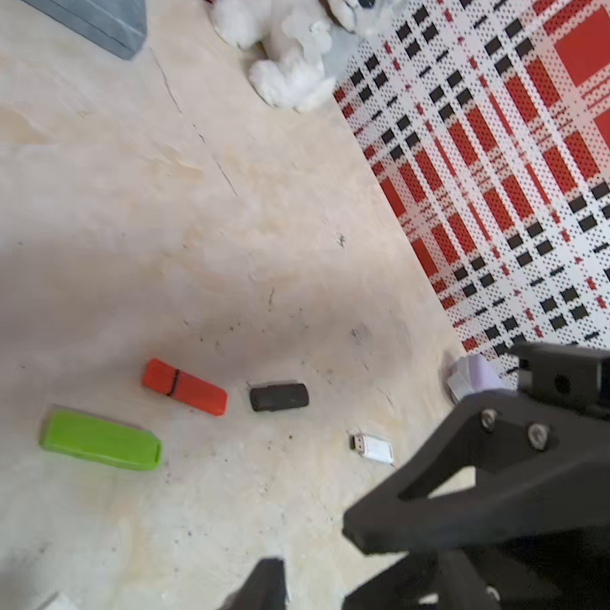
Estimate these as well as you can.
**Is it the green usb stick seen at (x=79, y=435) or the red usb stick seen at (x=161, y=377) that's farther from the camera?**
red usb stick

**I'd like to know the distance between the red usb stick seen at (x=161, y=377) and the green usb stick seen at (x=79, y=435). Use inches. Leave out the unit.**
2.2

